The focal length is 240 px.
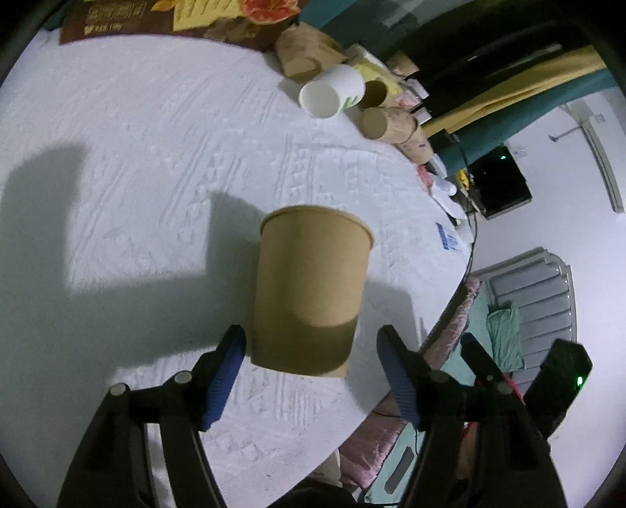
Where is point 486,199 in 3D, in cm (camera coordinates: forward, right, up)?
(141.4, 133.5, 51.1)

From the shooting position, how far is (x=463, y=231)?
1.628ft

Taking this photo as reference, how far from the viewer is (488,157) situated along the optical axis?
1.275m

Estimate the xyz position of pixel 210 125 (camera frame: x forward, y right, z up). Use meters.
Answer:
(0.165, -0.084, 0.119)

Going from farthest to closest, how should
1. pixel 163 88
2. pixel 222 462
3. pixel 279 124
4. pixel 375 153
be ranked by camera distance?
pixel 375 153 > pixel 279 124 > pixel 163 88 > pixel 222 462

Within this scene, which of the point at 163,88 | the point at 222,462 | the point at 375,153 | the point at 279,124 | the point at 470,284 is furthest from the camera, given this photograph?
the point at 470,284

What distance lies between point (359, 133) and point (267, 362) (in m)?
0.356

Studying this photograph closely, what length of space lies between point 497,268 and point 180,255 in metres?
2.339

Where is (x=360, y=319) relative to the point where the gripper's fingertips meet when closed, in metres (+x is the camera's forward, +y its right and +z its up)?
(0.073, 0.044, -0.012)

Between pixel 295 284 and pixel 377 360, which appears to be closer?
pixel 295 284

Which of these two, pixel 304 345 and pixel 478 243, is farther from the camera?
pixel 478 243

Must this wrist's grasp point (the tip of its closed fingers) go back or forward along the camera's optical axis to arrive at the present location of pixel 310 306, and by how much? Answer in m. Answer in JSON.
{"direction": "back", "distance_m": 0.023}

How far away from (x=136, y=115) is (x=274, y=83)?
196 mm

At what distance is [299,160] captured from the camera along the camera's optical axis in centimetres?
22.0

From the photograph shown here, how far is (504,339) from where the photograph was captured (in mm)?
1472

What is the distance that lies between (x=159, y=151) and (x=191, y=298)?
0.107m

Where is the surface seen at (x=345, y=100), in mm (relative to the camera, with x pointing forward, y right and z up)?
(244, 43, 205)

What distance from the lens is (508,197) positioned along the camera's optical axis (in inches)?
50.29

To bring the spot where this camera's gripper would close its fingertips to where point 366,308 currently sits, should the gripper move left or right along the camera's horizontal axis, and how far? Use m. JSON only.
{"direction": "right", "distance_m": 0.051}

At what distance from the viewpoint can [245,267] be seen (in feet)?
0.497

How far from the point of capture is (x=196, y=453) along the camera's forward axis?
0.042m

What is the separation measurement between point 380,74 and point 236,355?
1.678ft

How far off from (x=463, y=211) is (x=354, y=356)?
0.528 metres

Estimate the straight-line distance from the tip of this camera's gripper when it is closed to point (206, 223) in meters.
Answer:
0.092

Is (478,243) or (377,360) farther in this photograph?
(478,243)

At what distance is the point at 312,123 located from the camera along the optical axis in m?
0.260

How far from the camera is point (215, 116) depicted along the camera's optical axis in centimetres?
17.1
